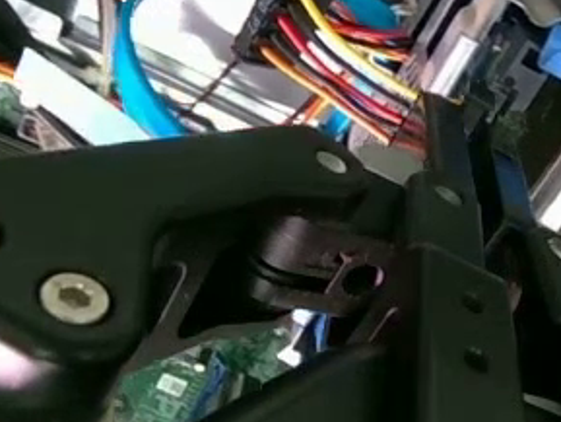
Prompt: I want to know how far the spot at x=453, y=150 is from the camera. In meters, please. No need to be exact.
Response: I'd estimate 0.13 m.

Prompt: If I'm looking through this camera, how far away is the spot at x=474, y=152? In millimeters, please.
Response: 149 mm from the camera.

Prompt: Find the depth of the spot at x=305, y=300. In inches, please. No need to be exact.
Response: 4 in from the camera.

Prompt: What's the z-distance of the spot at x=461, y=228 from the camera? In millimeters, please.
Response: 109 mm, roughly.

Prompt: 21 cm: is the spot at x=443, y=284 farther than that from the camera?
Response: no

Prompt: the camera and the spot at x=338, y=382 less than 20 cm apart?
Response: yes

